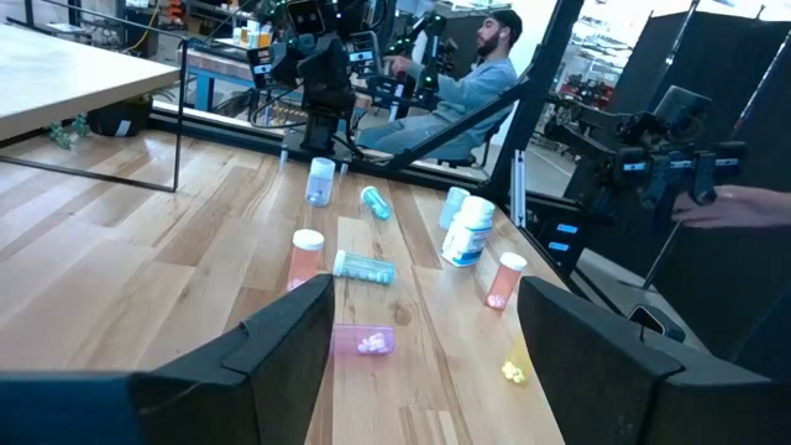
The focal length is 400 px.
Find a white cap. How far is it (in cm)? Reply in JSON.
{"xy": [309, 240], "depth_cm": 35.1}
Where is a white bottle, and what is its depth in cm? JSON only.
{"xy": [465, 240], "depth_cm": 50.1}
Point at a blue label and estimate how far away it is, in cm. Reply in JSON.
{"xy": [564, 228], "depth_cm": 85.1}
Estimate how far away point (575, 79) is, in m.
3.857
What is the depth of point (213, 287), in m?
0.356
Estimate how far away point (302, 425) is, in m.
0.080
